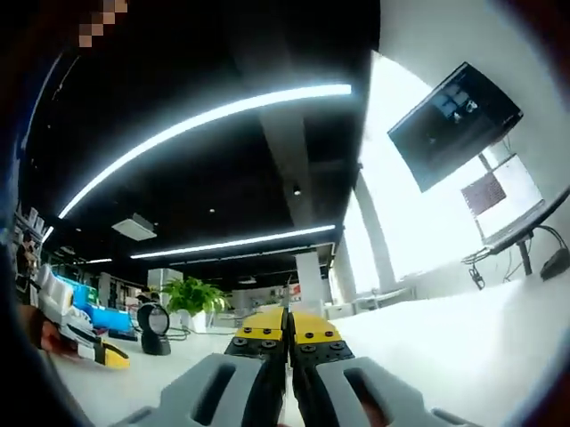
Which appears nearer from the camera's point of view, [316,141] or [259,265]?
[316,141]

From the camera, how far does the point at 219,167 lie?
2.512 metres

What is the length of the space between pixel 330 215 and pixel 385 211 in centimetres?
209.1

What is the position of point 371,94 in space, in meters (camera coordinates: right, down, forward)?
(0.929, -1.518, 1.801)

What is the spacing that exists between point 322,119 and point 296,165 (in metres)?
0.787

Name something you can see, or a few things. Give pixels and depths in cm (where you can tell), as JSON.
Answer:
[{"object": "scanner", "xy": [154, 318], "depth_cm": 31.6}, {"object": "plant", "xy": [191, 294], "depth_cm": 80.6}, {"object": "wall monitor", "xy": [452, 121]}]

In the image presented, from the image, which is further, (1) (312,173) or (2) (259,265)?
(2) (259,265)

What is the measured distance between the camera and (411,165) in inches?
26.09

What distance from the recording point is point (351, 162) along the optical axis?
292.0 cm

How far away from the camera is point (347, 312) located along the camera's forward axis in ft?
8.621

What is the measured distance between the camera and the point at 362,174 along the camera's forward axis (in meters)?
2.665

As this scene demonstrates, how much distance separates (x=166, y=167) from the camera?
2.240 metres

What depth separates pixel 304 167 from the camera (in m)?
2.727

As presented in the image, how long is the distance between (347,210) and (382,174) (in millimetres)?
2025

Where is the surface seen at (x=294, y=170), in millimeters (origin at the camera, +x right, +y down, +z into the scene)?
(-19, -723, 2748)

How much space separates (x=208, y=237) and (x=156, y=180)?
1.932m

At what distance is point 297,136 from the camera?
2.227 metres

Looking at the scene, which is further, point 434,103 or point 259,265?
point 259,265
